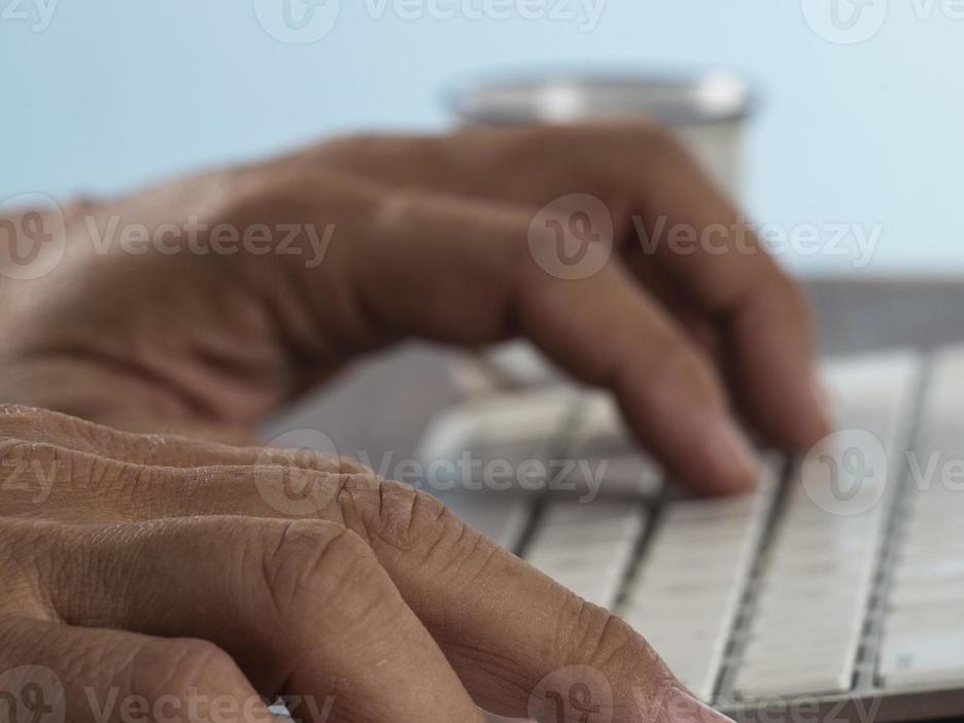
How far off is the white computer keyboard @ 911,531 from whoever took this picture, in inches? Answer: 16.8in.
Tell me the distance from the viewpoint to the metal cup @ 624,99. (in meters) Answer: About 0.591m from the camera.
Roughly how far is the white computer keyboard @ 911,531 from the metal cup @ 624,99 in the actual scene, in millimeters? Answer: The distance is about 199mm.
